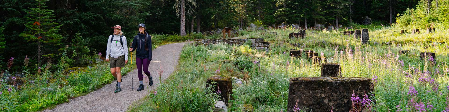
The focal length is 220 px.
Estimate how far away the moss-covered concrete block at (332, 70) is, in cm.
421.1
